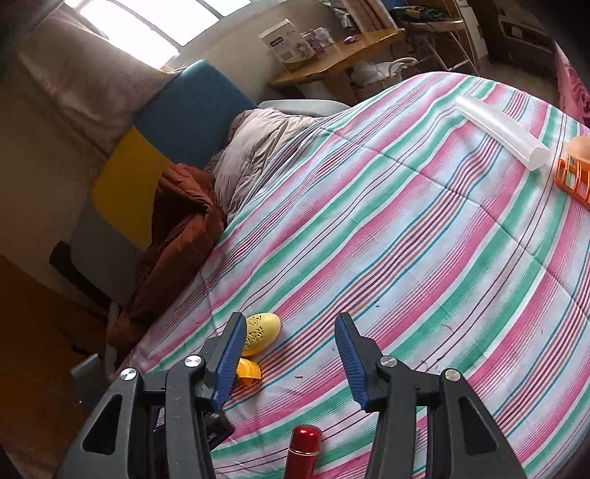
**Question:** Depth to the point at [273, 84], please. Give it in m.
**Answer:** 0.819m

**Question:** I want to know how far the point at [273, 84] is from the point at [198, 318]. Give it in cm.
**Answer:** 102.1cm

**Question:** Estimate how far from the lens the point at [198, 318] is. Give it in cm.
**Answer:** 33.1cm

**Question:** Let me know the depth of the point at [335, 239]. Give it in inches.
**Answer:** 9.9in

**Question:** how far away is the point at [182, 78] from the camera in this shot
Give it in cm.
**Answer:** 57.6cm

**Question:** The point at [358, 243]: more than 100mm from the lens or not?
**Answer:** yes

